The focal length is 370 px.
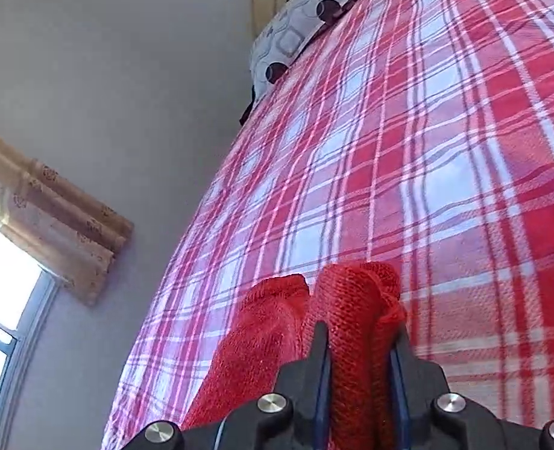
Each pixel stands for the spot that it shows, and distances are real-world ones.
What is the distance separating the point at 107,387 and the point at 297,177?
1436 millimetres

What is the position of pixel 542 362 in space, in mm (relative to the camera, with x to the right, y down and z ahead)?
(112, 61, 122)

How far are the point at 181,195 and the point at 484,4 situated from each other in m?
1.689

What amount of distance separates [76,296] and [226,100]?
53.16 inches

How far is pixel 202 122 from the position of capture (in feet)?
6.822

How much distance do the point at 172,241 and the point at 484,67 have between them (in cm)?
164.7

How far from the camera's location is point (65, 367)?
4.382 ft

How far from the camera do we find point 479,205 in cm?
20.2

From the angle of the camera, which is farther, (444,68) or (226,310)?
(226,310)

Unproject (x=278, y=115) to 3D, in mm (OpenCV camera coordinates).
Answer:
(-3, -260, 863)

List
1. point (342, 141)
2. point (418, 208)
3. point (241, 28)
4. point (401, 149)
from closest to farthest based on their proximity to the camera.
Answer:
point (418, 208)
point (401, 149)
point (342, 141)
point (241, 28)

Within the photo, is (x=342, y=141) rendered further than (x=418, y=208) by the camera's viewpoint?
Yes

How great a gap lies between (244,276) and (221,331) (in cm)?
7.1

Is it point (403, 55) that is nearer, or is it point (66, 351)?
point (403, 55)

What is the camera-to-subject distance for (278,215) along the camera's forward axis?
45.8 cm

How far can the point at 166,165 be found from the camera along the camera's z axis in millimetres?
1866

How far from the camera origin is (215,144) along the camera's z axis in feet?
6.807

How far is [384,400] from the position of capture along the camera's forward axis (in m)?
0.100

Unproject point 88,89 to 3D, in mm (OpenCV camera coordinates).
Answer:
(-1054, -716, 1728)

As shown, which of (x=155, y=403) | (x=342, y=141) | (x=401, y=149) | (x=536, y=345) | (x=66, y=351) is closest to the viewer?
(x=536, y=345)

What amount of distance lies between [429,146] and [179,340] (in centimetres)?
46.3

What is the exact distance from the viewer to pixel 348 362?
10.6cm

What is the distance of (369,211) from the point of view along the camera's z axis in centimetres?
30.8
